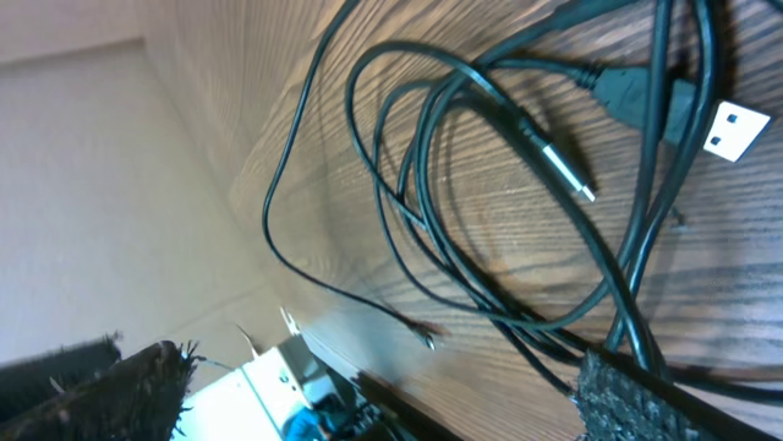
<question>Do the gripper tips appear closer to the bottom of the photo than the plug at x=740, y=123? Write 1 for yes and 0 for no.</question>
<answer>1.</answer>
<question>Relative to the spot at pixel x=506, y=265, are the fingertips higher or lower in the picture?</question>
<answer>Lower.</answer>
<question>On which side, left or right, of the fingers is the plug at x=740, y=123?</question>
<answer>Right.</answer>
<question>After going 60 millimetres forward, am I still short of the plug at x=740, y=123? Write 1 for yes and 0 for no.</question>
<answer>0</answer>
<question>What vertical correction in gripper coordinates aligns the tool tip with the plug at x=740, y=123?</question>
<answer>52 millimetres up.</answer>
